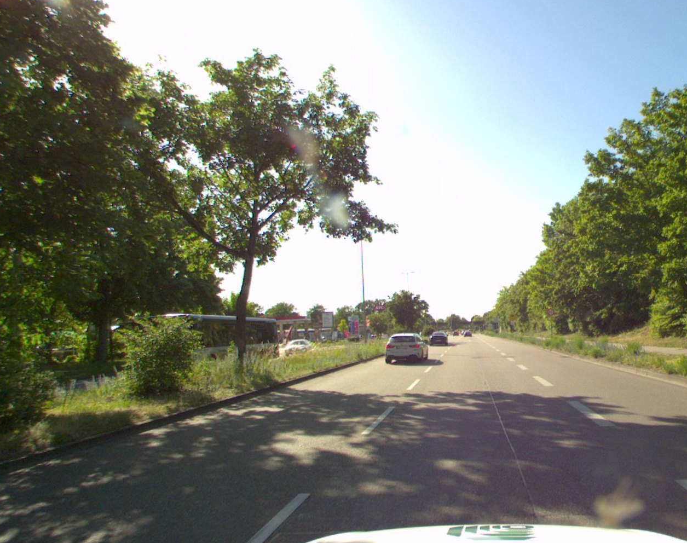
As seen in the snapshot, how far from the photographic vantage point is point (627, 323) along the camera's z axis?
127 feet

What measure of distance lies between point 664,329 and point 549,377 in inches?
667

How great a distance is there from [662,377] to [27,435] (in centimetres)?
1411

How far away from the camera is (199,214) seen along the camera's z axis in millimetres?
18526

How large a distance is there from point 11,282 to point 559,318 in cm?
5506

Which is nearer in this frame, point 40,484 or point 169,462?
point 40,484

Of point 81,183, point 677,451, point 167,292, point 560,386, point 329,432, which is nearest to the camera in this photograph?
point 677,451

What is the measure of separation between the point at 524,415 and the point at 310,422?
3.70m

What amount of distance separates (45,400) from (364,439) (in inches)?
220

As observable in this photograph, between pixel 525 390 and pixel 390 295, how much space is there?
184 ft

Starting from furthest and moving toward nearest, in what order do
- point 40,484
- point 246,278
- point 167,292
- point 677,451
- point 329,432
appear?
point 167,292
point 246,278
point 329,432
point 40,484
point 677,451

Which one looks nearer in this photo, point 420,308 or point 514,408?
point 514,408

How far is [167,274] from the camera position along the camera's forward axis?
45.6 m

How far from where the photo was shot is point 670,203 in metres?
17.9

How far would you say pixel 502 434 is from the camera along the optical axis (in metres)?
7.10

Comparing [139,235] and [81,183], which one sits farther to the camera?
[139,235]

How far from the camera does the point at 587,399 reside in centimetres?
1008

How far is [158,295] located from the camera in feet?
151

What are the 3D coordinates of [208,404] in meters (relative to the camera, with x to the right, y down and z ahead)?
(-2.61, 2.75, 11.84)

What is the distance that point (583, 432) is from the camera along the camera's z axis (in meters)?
6.94

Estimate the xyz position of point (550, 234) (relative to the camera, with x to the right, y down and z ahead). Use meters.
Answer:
(19.79, -3.74, 48.19)

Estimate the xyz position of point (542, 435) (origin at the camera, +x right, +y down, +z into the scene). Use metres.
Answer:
(2.80, 2.30, 6.95)

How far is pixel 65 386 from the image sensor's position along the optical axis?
33.9ft
